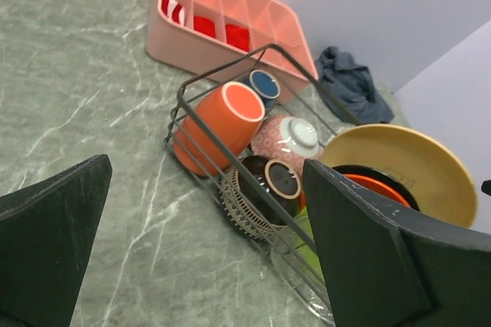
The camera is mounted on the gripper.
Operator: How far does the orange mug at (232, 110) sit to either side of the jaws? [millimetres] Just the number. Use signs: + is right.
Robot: 18
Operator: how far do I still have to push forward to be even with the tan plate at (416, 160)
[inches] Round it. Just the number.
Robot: 6
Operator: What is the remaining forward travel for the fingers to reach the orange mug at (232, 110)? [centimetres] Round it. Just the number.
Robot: 16
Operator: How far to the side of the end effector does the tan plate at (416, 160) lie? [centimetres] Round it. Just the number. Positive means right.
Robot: 26
